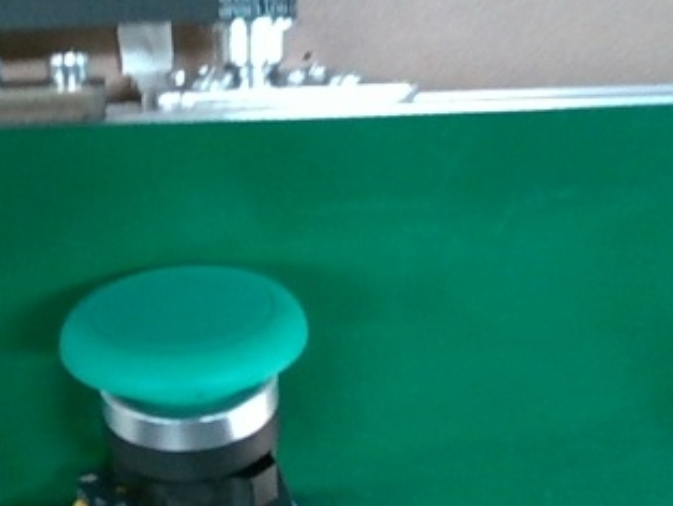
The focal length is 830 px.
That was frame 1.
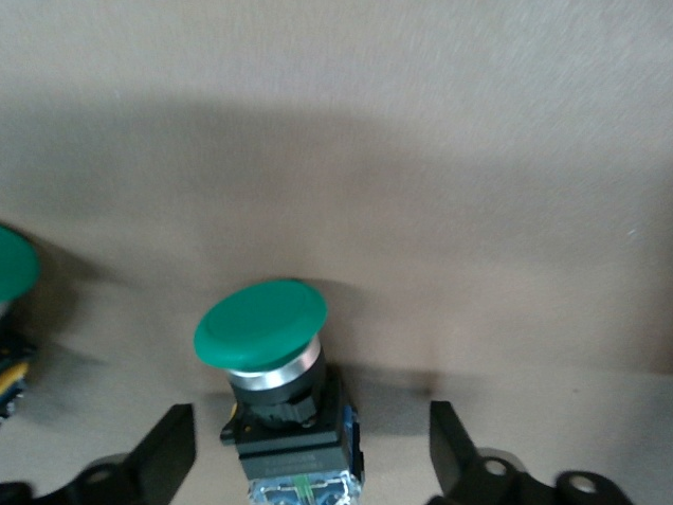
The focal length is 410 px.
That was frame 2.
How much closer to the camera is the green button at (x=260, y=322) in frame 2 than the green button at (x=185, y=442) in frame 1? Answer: 0.021 m
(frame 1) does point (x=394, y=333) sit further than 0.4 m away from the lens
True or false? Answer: false
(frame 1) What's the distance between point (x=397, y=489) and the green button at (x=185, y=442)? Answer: 0.053 m
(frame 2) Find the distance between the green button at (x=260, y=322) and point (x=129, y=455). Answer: 0.054 m
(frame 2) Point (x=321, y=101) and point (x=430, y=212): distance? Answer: 0.046 m
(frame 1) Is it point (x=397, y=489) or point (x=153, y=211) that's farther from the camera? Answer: point (x=397, y=489)
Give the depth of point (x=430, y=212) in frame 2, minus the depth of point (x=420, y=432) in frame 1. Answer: -0.043 m
